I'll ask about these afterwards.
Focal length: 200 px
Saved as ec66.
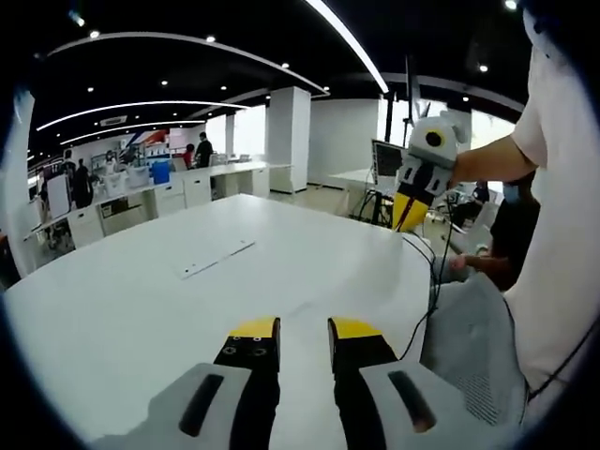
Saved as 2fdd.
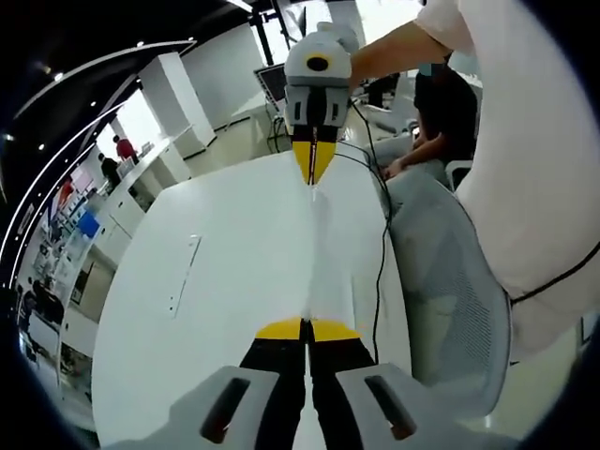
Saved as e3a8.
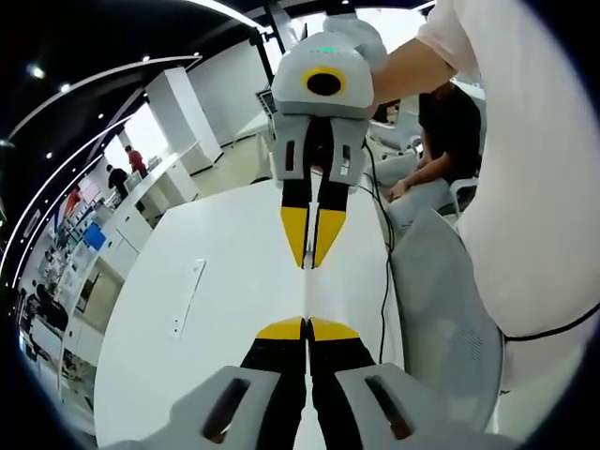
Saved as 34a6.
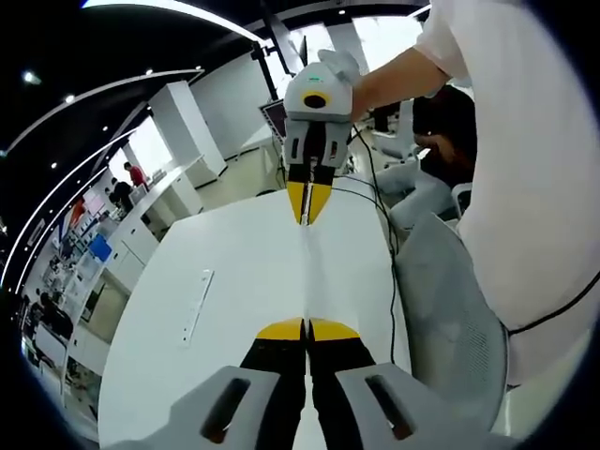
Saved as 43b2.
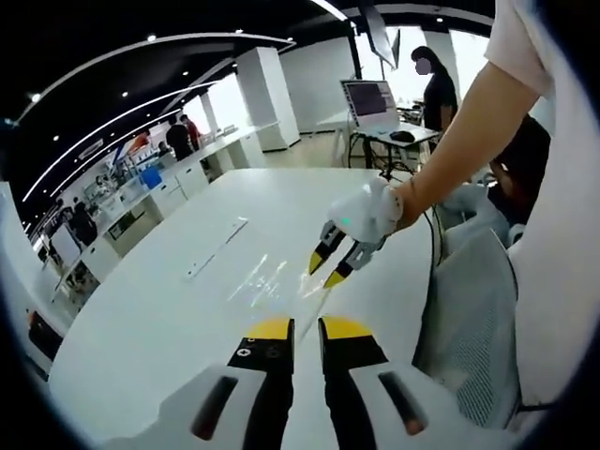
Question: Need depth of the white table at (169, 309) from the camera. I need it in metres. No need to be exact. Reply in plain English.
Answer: Estimated at 0.4 meters.

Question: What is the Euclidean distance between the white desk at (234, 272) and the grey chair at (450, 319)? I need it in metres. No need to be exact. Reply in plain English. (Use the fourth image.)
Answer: Straight line: 0.6 meters.

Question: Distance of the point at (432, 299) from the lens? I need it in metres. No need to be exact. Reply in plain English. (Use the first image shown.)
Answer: The point at (432, 299) sits about 0.4 meters away.

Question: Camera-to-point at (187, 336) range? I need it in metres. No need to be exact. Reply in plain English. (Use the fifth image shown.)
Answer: Its depth is about 0.3 meters.

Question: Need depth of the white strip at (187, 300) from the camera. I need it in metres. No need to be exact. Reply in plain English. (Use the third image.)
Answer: 0.5 meters from the camera.

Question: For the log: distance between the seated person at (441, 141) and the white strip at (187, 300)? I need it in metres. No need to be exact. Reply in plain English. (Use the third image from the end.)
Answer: Just about 1.2 meters.

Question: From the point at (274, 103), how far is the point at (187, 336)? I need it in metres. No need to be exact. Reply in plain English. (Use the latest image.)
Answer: My estimate is 4.3 meters.

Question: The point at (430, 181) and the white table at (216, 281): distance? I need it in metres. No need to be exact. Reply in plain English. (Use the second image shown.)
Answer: Just about 0.6 meters.

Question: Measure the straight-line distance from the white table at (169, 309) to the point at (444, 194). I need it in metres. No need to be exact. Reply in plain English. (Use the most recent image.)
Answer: I'd say 0.7 meters.

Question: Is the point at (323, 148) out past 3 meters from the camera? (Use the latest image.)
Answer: yes

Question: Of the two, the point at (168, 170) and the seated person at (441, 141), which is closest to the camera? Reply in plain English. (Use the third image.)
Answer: The seated person at (441, 141) is nearer.

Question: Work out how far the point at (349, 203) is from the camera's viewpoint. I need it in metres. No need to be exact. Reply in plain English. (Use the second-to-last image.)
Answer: Looks like 0.7 meters.

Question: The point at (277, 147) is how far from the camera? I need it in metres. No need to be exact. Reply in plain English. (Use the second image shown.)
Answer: Around 2.6 meters.

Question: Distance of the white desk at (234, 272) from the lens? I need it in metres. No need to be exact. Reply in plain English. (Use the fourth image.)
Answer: Approximately 0.6 meters.

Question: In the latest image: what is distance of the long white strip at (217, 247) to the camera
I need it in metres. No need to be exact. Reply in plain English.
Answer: It's about 0.6 meters away.

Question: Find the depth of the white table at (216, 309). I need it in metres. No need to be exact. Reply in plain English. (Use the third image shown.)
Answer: The depth is 0.5 meters.

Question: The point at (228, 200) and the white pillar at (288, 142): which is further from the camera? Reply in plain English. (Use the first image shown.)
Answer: The white pillar at (288, 142).

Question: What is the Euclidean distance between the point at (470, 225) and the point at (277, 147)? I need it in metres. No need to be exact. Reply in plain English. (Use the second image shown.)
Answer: Just about 2.7 meters.

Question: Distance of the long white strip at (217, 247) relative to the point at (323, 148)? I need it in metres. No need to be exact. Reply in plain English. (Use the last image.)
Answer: About 3.5 meters apart.

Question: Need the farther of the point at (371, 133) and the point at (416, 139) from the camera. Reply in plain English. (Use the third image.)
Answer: That would be the point at (371, 133).

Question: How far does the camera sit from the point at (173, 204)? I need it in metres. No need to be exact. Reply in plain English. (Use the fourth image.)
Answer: About 2.7 meters.

